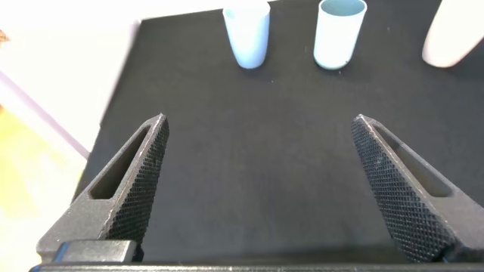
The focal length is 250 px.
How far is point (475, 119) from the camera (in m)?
0.34
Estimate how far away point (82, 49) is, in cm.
45.8
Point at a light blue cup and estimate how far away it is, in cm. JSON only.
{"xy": [247, 30], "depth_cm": 39.6}
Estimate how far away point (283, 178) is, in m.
0.33
